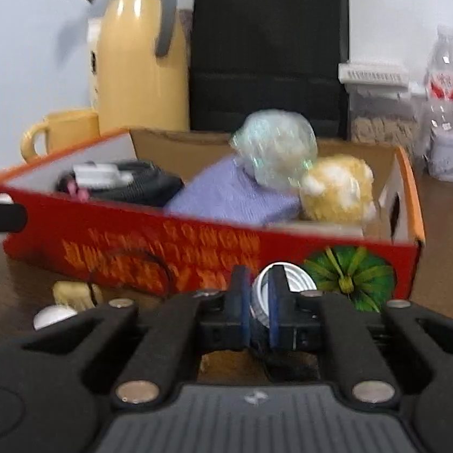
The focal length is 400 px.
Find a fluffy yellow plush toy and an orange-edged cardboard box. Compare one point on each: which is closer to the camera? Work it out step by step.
Fluffy yellow plush toy: at (336, 190), depth ~ 27.5 cm
Orange-edged cardboard box: at (150, 251), depth ~ 24.5 cm
Depths: 24.5 < 27.5
Answer: orange-edged cardboard box
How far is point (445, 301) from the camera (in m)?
0.26
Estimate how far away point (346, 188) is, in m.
0.28
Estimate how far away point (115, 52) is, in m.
0.52
